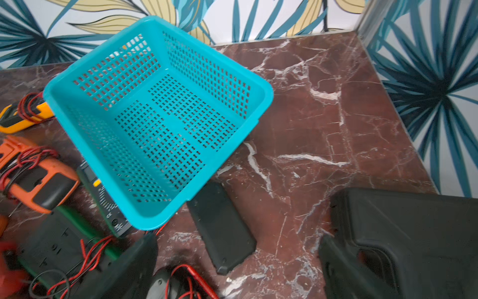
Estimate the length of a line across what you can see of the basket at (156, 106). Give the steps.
Physical span: about 26.5 cm
Edges: (90, 165), (229, 59)
Span in pixels = sqrt((229 - 90)^2 + (165 - 59)^2) = 175 px
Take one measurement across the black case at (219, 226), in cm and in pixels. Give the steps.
Physical span: about 6.2 cm
Edges: (202, 237), (239, 214)
Span in pixels = sqrt((239 - 202)^2 + (237 - 214)^2) = 44 px
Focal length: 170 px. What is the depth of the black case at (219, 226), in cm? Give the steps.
Distance from the camera = focal length * physical span / span in pixels = 170 * 6.2 / 44 = 24.0 cm
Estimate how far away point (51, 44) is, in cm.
48.8
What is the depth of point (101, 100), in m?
0.377
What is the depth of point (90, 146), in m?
0.257
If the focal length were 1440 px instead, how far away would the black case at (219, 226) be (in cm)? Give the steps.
Distance from the camera = focal length * physical span / span in pixels = 1440 * 6.2 / 44 = 202.9 cm
